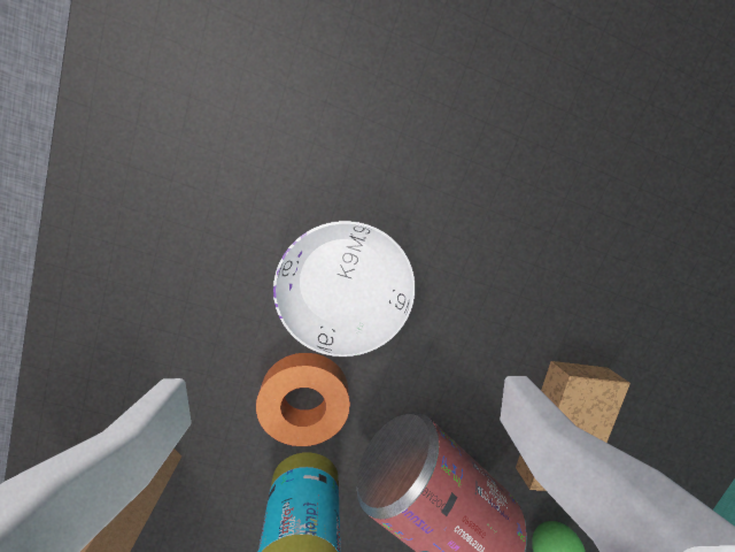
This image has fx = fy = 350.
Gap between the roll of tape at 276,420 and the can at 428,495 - 3.1 cm
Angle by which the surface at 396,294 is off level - 50°
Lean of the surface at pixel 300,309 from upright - 44°
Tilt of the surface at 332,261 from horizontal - 0°
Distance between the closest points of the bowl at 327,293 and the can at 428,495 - 6.6 cm
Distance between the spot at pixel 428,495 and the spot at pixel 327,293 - 13.9 cm
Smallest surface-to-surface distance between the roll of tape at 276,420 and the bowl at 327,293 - 1.7 cm
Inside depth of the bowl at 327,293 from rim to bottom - 2.1 cm
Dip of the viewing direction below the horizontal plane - 74°
